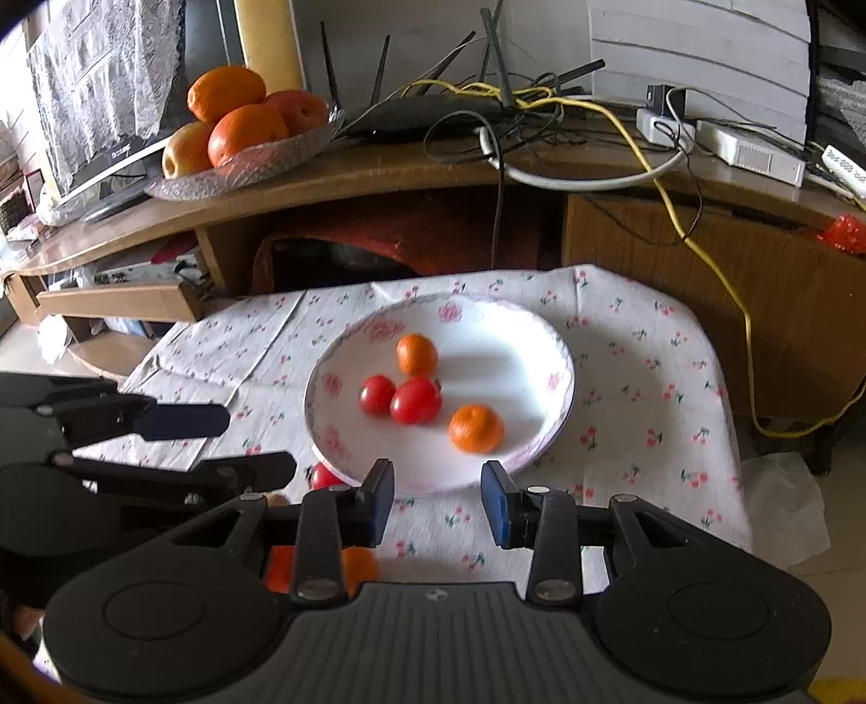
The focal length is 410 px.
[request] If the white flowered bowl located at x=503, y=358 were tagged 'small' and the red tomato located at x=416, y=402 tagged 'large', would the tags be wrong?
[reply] yes
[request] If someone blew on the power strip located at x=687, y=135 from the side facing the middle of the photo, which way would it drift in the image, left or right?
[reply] right
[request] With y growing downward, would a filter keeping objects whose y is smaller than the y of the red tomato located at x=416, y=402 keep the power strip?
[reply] yes
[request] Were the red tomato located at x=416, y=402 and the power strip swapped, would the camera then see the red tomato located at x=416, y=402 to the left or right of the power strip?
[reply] right
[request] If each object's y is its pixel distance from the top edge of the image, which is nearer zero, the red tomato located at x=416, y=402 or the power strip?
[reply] the power strip
